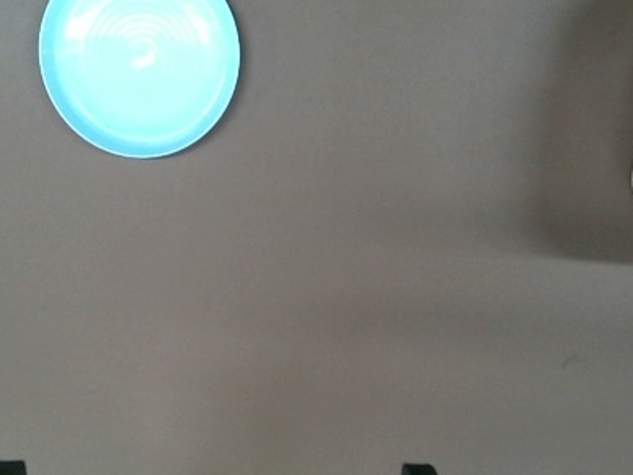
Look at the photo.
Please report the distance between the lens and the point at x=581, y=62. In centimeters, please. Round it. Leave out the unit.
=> 61
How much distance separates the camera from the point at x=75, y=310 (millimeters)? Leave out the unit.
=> 634
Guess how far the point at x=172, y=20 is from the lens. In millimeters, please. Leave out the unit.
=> 573
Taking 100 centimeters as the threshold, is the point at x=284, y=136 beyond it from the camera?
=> No.
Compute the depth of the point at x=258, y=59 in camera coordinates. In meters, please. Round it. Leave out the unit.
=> 0.59
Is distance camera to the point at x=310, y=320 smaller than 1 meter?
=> Yes.
